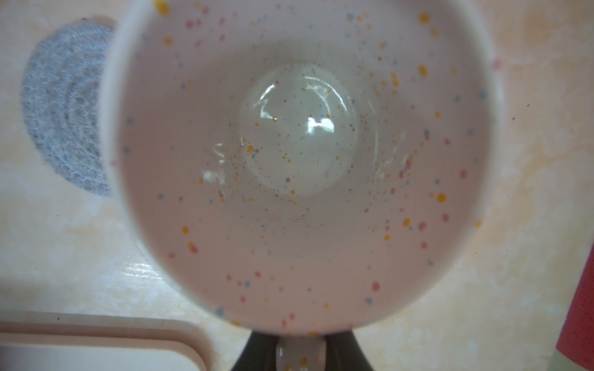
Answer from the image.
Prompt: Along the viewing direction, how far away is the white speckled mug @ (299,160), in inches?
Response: 5.4

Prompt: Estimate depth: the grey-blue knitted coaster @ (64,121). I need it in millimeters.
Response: 141

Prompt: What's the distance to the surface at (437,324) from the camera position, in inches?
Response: 7.9

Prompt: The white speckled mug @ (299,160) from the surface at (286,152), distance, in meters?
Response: 0.010

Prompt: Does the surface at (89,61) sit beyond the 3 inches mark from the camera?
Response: Yes

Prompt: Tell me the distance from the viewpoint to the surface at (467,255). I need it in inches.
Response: 7.6

